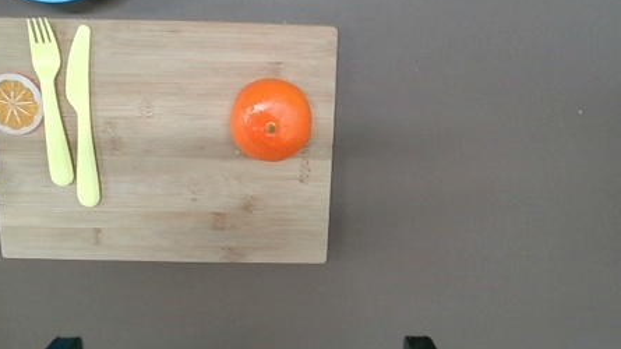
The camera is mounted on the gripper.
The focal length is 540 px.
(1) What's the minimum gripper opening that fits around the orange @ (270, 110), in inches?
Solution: 3
